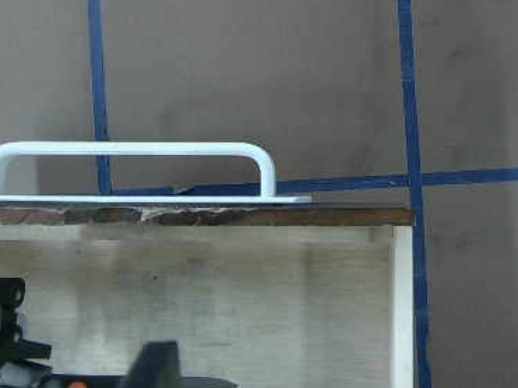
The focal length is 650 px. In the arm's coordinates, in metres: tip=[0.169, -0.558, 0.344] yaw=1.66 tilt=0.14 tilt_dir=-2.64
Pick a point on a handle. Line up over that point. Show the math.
Handle: pixel (0, 157)
Where the gripper would land: (367, 233)
Gap right in the picture ≈ -0.210 m
Gap up in the picture ≈ 0.044 m
Picture right, in the arm's axes = (cos(yaw), sin(yaw)) = (cos(1.66), sin(1.66)) = (-0.089, 0.996)
Picture up, in the arm's axes = (-sin(yaw), cos(yaw)) = (-0.996, -0.089)
Move = gap right · picture right + gap up · picture up = -0.210 · (-0.089, 0.996) + 0.044 · (-0.996, -0.089) = (-0.025, -0.213) m
New position = tip + move = (0.169, -0.558) + (-0.025, -0.213) = (0.144, -0.771) m
Distance to move = √((-0.025)² + (-0.213)²) = 0.214 m
Already lined up (within 0.02 m)? 0.214 ≥ 0.02, so no
